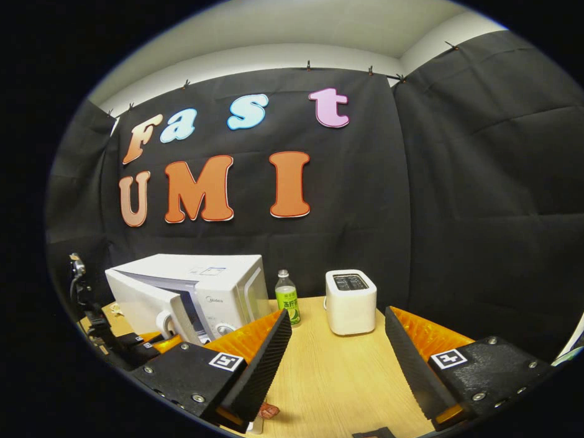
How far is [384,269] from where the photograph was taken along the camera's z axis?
78.9 cm

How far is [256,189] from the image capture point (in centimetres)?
80.0

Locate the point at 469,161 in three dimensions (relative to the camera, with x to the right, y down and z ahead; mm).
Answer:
(632, -253, 482)

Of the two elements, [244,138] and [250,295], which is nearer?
[250,295]

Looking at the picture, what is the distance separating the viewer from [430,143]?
2.203 ft

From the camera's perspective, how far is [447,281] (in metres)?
0.573

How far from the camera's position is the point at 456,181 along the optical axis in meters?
0.551

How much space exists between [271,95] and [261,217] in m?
0.673

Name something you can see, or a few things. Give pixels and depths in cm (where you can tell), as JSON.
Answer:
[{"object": "food", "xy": [269, 410]}, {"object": "green-labelled bottle", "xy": [287, 297], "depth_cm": 52.0}, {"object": "microwave", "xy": [216, 286], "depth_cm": 32.6}, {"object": "cream toaster", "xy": [350, 302], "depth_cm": 42.0}]

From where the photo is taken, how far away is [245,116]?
804 mm

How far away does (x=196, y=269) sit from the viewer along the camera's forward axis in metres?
0.438

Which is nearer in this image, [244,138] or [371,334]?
[371,334]

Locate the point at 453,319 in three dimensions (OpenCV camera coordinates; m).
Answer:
(0.609, 0.465, 0.490)

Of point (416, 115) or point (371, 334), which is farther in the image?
point (416, 115)

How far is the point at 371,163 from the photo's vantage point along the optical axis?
31.54 inches

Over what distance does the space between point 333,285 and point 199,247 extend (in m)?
0.616

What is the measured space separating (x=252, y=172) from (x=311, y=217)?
1.071ft

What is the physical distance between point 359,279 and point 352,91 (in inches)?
39.65
